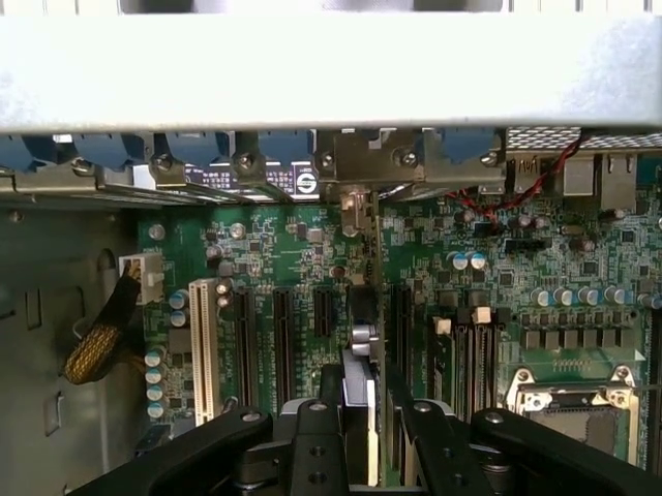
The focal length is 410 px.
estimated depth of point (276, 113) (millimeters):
59
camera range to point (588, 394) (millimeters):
220
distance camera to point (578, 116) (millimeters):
61
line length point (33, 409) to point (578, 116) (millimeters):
183
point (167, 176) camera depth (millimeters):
101
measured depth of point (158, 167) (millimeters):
99
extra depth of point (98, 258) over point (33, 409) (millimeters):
44
